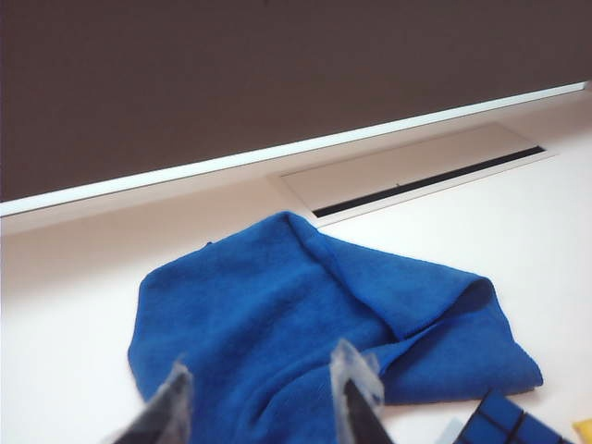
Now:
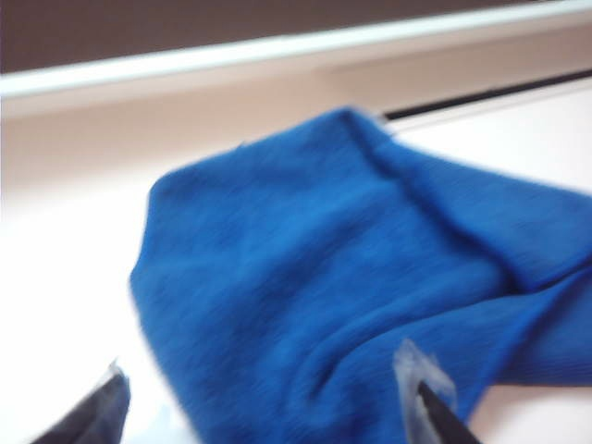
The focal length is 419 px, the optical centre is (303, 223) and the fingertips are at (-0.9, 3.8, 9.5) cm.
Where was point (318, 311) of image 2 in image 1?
[261, 365]
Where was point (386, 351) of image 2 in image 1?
[302, 388]
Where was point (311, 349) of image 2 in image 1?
[254, 391]
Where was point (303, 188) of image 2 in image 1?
[254, 274]
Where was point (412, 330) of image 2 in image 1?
[320, 372]
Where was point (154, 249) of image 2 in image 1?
[144, 329]
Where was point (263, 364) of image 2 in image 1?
[222, 405]
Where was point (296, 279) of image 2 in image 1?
[246, 344]
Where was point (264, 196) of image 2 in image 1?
[225, 283]
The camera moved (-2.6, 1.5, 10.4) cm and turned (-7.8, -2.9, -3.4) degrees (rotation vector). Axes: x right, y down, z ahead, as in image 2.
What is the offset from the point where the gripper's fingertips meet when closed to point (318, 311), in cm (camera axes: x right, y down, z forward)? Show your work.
Match in image 1: (261, 365)
Lens distortion: small
Without the rotation = (261, 365) rotated by (7.8, 2.9, 3.4) degrees = (277, 301)
Shift in x = 277 - 318 = -41 px
Pixels from centre = 277 - 303 = -26 px
Depth = (focal length · move right - pixels from centre · move ahead) / shift = (419 · (-2.6) - (-26) · 10.4) / (-41) = (-1089.4 - (-270.4)) / (-41) = -819 / (-41) = 20.0 cm
Right of the camera = (x - centre x) · depth / focal length = (318 - 303) · 20.0 / 419 = 0.7 cm
Down from the camera = (y - centre y) · depth / focal length = (311 - 223) · 20.0 / 419 = 4.2 cm
Offset = (right, down, depth) - fingertips = (0.7, 4.2, 20.0) - (-0.9, 3.8, 9.5) = (1.6, 0.4, 10.5) cm
Between the fingers? no
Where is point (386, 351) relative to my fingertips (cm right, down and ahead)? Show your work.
Match in image 1: (302, 388)
Lens distortion: small
Without the rotation = (302, 388) rotated by (7.8, 2.9, 3.4) degrees = (315, 325)
Shift in x = 315 - 386 = -71 px
Pixels from centre = 315 - 303 = 12 px
Depth = (focal length · move right - pixels from centre · move ahead) / shift = (419 · (-2.6) - 12 · 10.4) / (-71) = (-1089.4 - 124.8) / (-71) = -1214.2 / (-71) = 17.1 cm
Right of the camera = (x - centre x) · depth / focal length = (386 - 303) · 17.1 / 419 = 3.4 cm
Down from the camera = (y - centre y) · depth / focal length = (351 - 223) · 17.1 / 419 = 5.2 cm
Offset = (right, down, depth) - fingertips = (3.4, 5.2, 17.1) - (-0.9, 3.8, 9.5) = (4.3, 1.4, 7.6) cm
Between the fingers? no
